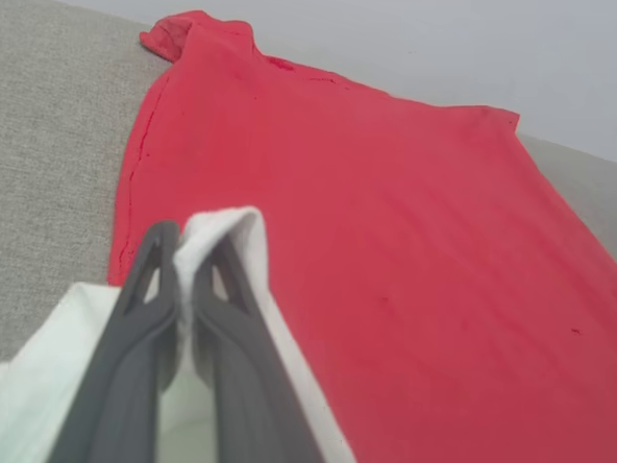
The depth at the point at (321,59) is 0.643 meters.
Of the point at (525,22) and the point at (274,195), the one sitting further away is the point at (525,22).
The image puts the point at (130,373) at a depth of 0.066 meters.
In this image, the point at (401,147) is behind the point at (245,127) by roughly 0.072 meters.
